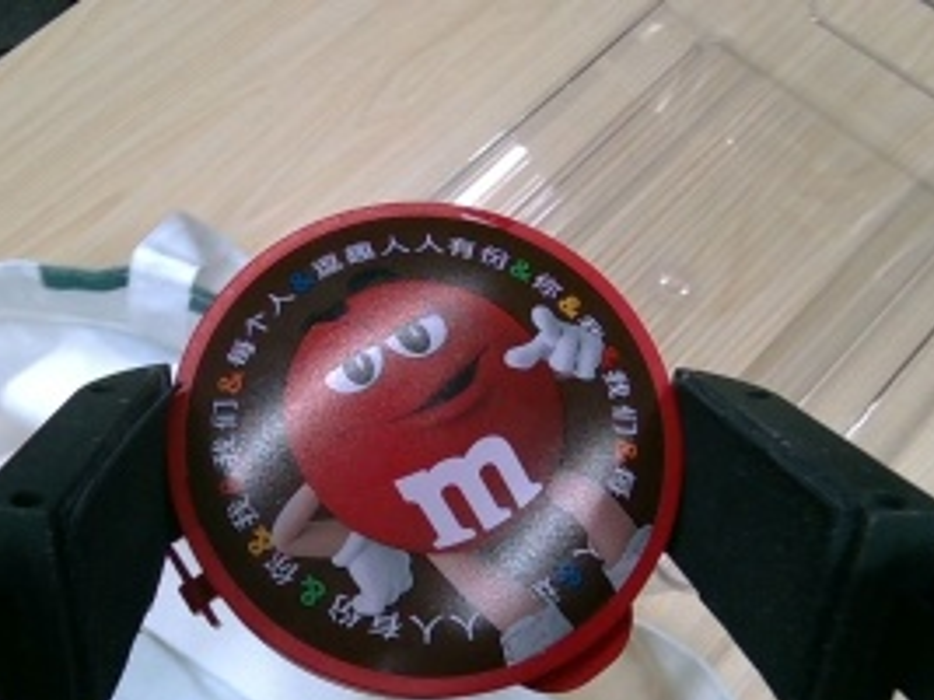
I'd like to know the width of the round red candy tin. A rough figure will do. Roughly 62mm.
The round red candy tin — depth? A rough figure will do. It's about 92mm away.
